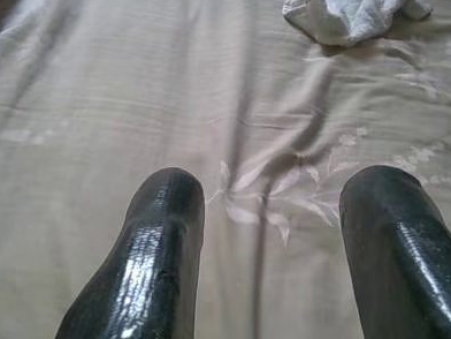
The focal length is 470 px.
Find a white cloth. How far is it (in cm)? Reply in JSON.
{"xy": [345, 8], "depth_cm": 59.6}
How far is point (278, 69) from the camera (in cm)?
54.0
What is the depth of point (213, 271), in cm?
37.2
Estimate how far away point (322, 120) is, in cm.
49.5
